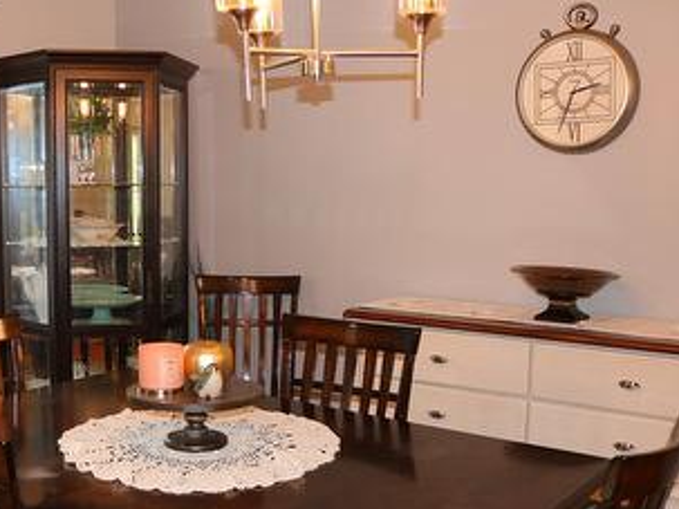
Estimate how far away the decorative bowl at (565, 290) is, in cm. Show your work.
Endpoints: (511, 269), (619, 276)
True span ≈ 33.9 cm
Span in pixels = sqrt((619 - 511)^2 + (276 - 269)^2) = 108 px
Focal length ≈ 910 px
Depth = focal length * true span / span in pixels = 910 * 33.9 / 108 = 285.6 cm
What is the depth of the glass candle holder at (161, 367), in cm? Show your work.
Endpoints: (160, 341), (160, 393)
True span ≈ 10.4 cm
Span in pixels = 393 - 341 = 52 px
Depth = focal length * true span / span in pixels = 910 * 10.4 / 52 = 182.0 cm
